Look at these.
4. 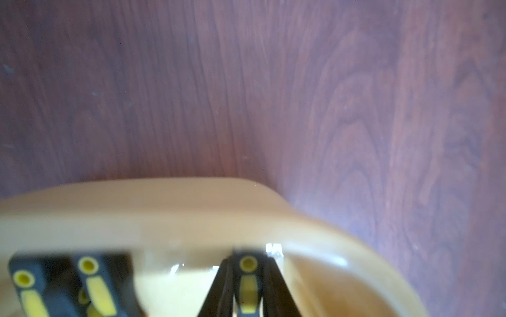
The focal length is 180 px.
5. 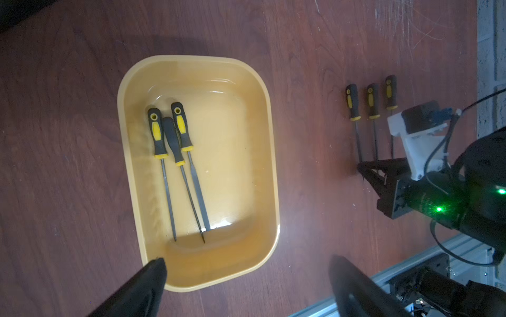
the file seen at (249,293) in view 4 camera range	7 centimeters
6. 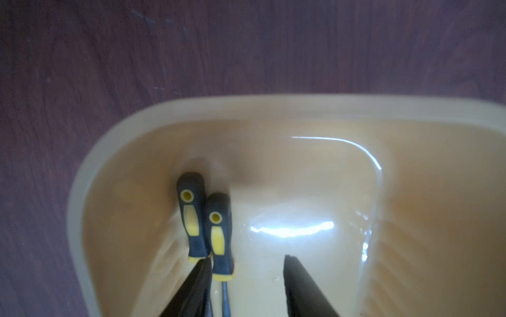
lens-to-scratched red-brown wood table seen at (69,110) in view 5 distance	22 centimeters
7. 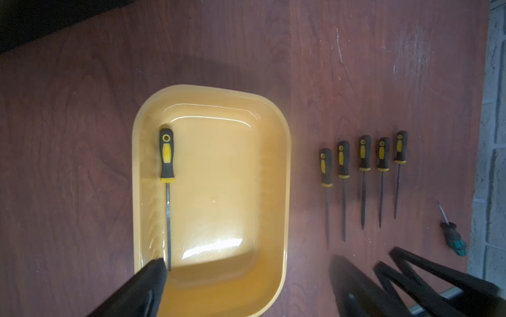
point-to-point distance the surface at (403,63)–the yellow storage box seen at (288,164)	36 centimeters
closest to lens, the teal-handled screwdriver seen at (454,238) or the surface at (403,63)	The surface at (403,63)
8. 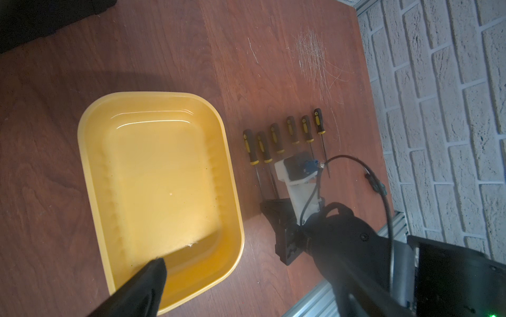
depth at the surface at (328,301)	43 centimeters
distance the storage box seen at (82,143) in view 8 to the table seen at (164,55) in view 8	19 centimeters
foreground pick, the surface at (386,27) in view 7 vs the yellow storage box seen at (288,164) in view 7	The yellow storage box seen at (288,164) in view 7
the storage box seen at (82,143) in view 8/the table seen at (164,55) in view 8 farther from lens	The table
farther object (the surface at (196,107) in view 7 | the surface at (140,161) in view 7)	The surface at (196,107) in view 7
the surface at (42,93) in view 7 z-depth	19 centimeters
